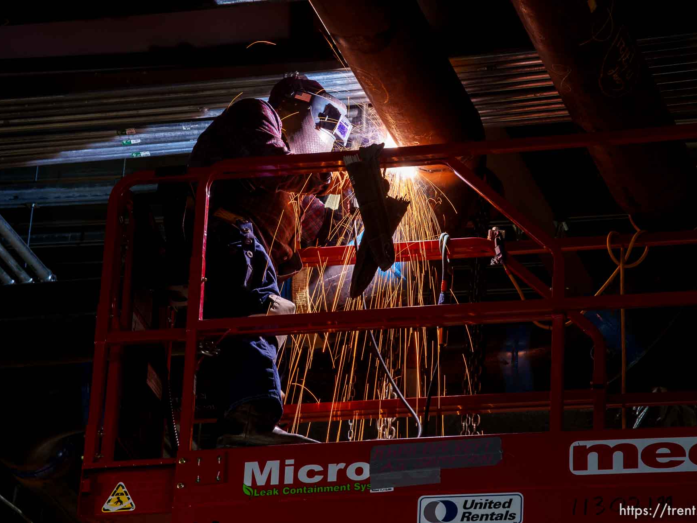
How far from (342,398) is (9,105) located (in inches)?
132

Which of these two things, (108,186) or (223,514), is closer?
(223,514)

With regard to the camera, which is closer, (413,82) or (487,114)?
(413,82)

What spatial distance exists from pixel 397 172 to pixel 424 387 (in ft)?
9.18

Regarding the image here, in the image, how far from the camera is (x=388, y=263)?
25.0 ft

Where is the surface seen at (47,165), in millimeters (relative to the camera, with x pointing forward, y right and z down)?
(15051, -2402, -762)

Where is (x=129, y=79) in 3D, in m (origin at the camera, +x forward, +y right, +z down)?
(11.85, -1.38, -1.14)

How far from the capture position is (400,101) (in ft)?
28.7

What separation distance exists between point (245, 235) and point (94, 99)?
3645 millimetres

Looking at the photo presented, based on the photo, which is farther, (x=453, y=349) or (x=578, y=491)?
(x=453, y=349)

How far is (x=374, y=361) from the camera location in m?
13.1

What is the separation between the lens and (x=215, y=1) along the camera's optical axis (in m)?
11.1

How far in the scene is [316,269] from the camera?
1061 cm

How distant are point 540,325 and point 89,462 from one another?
2.29 m

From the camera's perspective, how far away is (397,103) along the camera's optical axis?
878 cm

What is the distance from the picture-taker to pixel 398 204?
7.93 metres

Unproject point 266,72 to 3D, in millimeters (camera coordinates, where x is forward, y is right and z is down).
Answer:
(11751, -513, -1176)

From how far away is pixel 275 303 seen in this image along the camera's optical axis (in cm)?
838

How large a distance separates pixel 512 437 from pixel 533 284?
305 cm

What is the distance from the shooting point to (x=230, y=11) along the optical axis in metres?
11.5

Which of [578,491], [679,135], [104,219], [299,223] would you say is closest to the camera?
[578,491]

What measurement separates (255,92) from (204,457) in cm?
556

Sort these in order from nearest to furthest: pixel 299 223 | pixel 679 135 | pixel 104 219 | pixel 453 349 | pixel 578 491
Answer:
pixel 578 491
pixel 679 135
pixel 299 223
pixel 453 349
pixel 104 219
